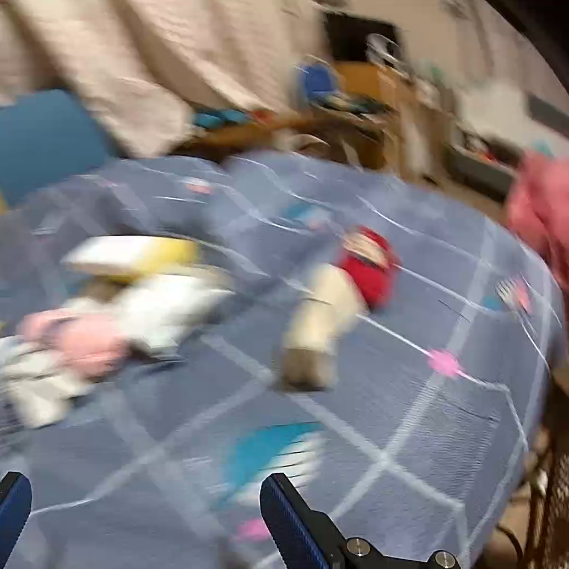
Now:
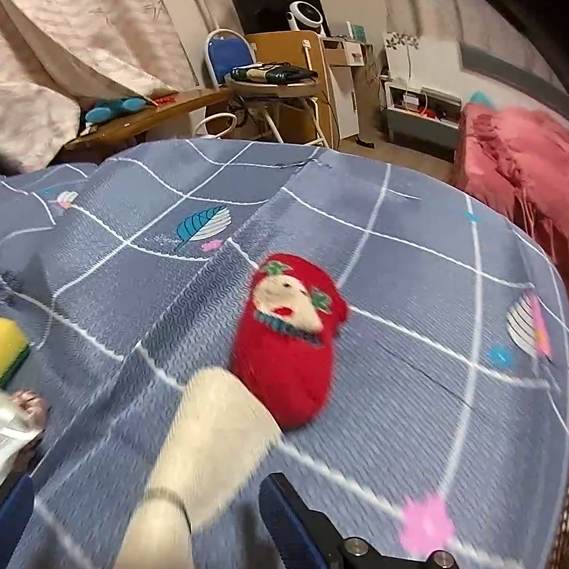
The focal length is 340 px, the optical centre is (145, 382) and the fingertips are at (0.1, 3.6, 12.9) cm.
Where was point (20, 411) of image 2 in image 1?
[216, 280]
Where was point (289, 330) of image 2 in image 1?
[367, 261]
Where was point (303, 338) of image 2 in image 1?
[375, 267]
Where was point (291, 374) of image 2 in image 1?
[369, 280]
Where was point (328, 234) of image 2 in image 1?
[388, 229]
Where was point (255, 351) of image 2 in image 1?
[349, 268]
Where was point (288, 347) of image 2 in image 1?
[366, 268]
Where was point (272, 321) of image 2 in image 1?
[358, 256]
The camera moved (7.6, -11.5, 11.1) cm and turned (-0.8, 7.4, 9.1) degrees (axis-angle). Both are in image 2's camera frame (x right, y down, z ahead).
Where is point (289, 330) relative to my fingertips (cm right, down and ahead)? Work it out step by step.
In image 1: (367, 261)
Lens distortion: too large to triangulate
Estimated depth ≈ 15.2 cm
Right of the camera ≈ 7.0 cm
Down from the camera ≈ -2.5 cm
From the fingertips = (right, down, depth) − fingertips = (7.0, -2.5, 15.2) − (0.1, 3.6, 12.9) = (6.9, -6.1, 2.3) cm
Between the fingers? no
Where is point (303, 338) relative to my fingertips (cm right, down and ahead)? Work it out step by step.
In image 1: (375, 267)
Lens distortion: too large to triangulate
Estimated depth ≈ 15.0 cm
Right of the camera ≈ 7.6 cm
Down from the camera ≈ -2.1 cm
From the fingertips = (right, down, depth) − fingertips = (7.6, -2.1, 15.0) − (0.1, 3.6, 12.9) = (7.5, -5.7, 2.1) cm
Between the fingers? no
